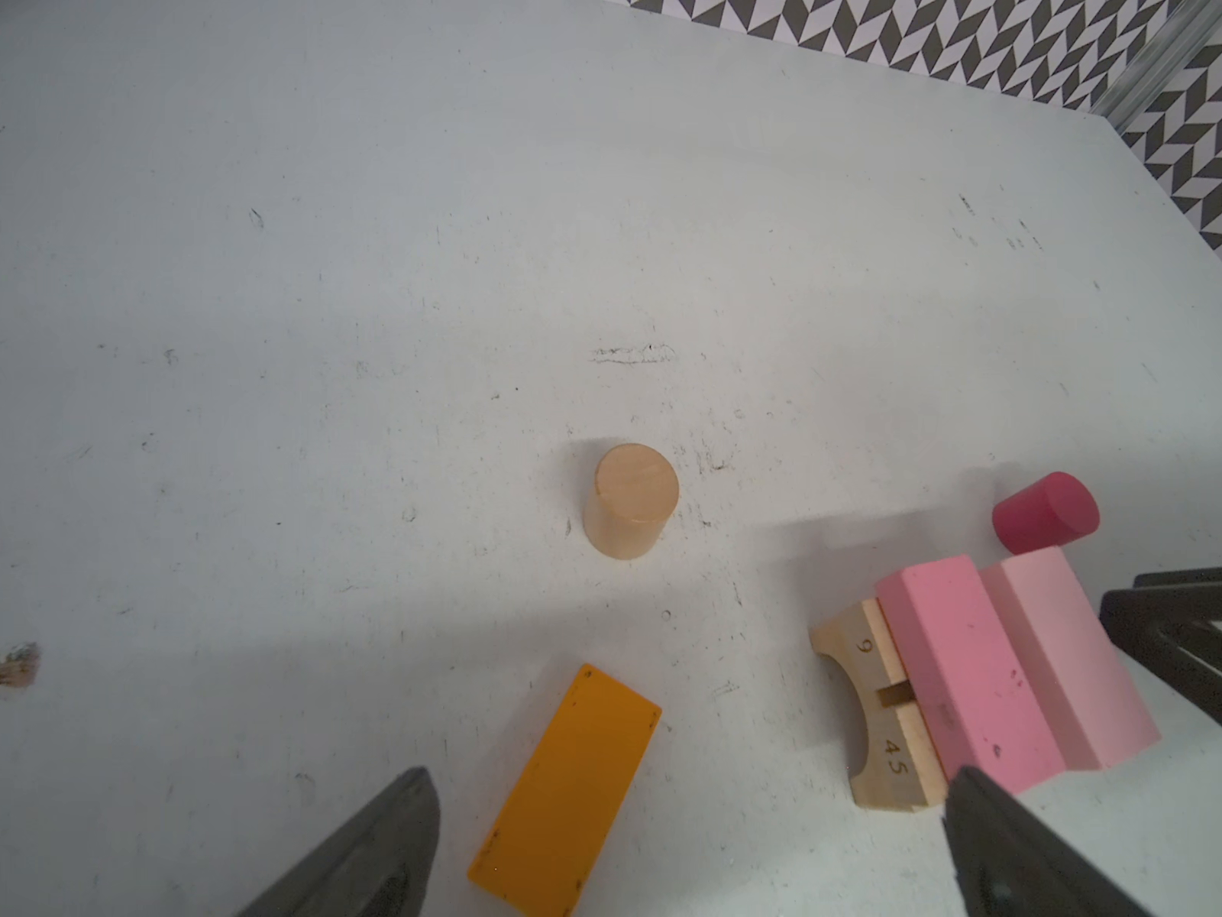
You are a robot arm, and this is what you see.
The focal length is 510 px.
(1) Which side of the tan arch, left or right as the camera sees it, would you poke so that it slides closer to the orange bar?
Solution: right
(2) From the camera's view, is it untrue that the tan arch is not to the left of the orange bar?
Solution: no
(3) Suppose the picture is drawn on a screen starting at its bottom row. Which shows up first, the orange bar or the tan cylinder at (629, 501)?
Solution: the orange bar
